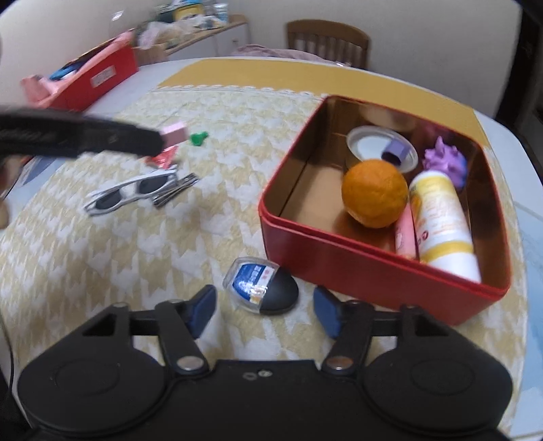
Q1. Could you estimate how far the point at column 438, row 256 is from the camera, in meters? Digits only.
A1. 0.143

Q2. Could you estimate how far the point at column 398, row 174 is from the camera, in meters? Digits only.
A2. 0.169

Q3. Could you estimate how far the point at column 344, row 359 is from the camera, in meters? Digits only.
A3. 0.057

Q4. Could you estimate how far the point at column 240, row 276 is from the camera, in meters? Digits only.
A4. 0.180

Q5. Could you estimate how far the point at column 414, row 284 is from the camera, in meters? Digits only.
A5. 0.134

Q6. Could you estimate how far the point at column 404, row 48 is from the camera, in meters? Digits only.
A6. 0.770

